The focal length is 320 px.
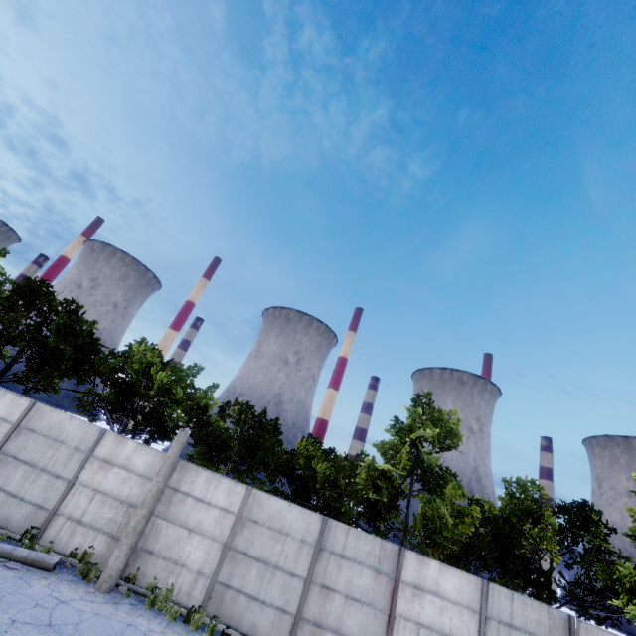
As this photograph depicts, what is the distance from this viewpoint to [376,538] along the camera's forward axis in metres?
11.3

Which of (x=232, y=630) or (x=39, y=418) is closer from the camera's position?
(x=232, y=630)

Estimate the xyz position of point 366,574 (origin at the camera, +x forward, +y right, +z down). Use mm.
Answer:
(10758, 1630, 8690)

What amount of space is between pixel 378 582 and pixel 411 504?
71.0 meters

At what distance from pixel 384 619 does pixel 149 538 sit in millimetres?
8112

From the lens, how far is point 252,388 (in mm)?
78375

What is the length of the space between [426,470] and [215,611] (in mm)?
9607

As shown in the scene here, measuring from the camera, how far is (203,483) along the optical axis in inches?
450

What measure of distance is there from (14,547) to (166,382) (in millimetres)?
9076

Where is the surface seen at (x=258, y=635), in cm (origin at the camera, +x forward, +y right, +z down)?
(977, -182, 975)

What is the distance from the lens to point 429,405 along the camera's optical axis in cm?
1670

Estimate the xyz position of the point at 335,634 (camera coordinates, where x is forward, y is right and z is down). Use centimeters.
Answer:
(996, 54, 991)

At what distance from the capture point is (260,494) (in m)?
11.4

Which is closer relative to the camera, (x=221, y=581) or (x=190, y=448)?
(x=221, y=581)

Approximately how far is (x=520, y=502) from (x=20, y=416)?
23.6 m

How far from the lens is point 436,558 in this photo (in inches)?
505

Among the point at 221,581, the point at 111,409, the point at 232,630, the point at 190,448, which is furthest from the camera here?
the point at 190,448

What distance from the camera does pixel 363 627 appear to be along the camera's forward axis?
1010 centimetres

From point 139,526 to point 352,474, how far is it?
921 cm

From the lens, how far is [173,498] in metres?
11.2

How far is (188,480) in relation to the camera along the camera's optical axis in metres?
11.4

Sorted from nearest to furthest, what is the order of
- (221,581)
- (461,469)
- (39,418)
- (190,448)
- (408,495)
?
(221,581) → (39,418) → (408,495) → (190,448) → (461,469)
